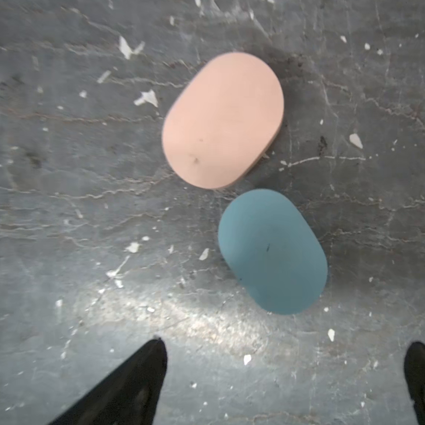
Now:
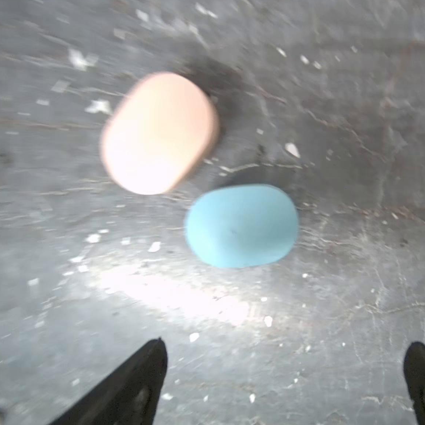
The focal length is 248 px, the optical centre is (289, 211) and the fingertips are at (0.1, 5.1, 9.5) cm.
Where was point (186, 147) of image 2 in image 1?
[257, 132]
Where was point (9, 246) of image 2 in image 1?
[32, 262]
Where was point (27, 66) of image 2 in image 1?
[67, 55]
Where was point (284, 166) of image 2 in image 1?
[347, 158]
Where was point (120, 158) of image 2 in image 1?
[180, 148]
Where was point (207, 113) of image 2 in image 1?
[281, 95]
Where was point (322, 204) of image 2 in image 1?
[387, 198]
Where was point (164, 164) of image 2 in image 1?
[232, 152]
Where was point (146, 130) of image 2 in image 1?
[212, 114]
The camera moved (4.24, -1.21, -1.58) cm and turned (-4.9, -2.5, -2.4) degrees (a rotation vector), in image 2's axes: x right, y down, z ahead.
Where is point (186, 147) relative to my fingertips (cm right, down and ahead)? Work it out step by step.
Match in image 1: (257, 132)
Lens distortion: small
Corrected for the turn = (257, 132) rotated by (4.9, 2.5, 2.4) degrees = (271, 107)
Parallax in x = 271 - 186 = 85 px
Pixels from centre = 271 - 289 = -18 px
Depth = (focal length * move right - pixels from centre * move ahead) / parallax = (248 * 4.24 - (-18) * (-1.58)) / 85 = (1051.52 - 28.44) / 85 = 1023.08 / 85 = 12.0 cm
Right of the camera: about -5.0 cm
Down from the camera: about -2.9 cm
Offset = (right, down, depth) - fingertips = (-5.0, -2.9, 12.0) - (0.1, 5.1, 9.5) = (-5.1, -8.0, 2.5) cm
Between the fingers? no
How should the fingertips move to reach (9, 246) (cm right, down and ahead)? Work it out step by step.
Match in image 1: (32, 262)
Lens distortion: small
Corrected for the turn = (32, 262) rotated by (4.9, 2.5, 2.4) degrees = (55, 229)
Parallax in x = 55 - 9 = 46 px
Pixels from centre = 55 - 289 = -234 px
Depth = (focal length * move right - pixels from centre * move ahead) / parallax = (248 * 4.24 - (-234) * (-1.58)) / 46 = (1051.52 - 369.72) / 46 = 681.8 / 46 = 14.8 cm
Right of the camera = (x - centre x) * depth / focal length = (9 - 289) * 14.8 / 248 = -16.7 cm
Down from the camera = (y - centre y) * depth / focal length = (246 - 211) * 14.8 / 248 = 2.1 cm
Offset = (right, down, depth) - fingertips = (-16.7, 2.1, 14.8) - (0.1, 5.1, 9.5) = (-16.8, -3.0, 5.3) cm
Between the fingers? no
